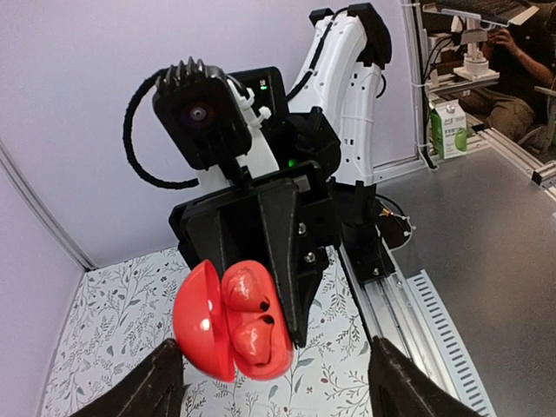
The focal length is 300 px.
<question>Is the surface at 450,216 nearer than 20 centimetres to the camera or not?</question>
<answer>No.</answer>
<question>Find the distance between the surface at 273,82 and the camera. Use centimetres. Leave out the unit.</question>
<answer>22.8</answer>
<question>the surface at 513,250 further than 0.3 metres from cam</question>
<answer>Yes.</answer>
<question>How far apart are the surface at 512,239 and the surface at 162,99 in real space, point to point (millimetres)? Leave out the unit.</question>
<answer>598</answer>
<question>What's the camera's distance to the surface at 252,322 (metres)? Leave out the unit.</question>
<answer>0.099</answer>
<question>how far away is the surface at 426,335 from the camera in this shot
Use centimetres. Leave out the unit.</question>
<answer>37.4</answer>
